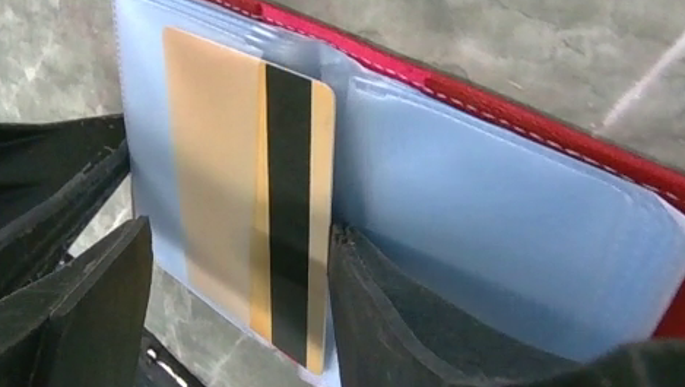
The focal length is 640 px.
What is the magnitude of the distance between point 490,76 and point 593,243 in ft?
0.107

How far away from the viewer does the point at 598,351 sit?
0.116 m

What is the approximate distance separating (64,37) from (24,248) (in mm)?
90

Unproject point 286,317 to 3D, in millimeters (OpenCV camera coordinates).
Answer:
(-15, 32, 169)

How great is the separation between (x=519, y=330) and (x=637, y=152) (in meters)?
0.040

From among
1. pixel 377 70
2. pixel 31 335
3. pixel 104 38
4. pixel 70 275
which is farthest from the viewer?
pixel 104 38

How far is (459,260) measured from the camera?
0.420ft

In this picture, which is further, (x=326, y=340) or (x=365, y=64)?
(x=326, y=340)

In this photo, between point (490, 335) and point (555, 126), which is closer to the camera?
point (490, 335)

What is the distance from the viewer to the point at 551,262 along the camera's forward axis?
11.5 centimetres

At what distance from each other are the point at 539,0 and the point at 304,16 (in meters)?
0.052

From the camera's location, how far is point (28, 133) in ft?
0.587

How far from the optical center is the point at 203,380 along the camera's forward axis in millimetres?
250

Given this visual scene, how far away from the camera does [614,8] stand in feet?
0.319

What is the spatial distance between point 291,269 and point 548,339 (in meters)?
0.062

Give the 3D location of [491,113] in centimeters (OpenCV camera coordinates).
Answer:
(2.6, -1.4, 11.6)

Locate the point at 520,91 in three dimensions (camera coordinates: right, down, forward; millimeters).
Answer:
(30, -18, 112)

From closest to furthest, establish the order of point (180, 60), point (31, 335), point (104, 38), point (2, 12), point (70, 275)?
point (31, 335)
point (70, 275)
point (180, 60)
point (104, 38)
point (2, 12)

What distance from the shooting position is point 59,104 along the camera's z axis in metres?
0.235

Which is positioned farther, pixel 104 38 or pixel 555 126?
pixel 104 38

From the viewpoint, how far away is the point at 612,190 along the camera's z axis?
10.4 centimetres

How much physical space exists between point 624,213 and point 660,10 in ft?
0.101

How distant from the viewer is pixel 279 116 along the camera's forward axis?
13.7 centimetres
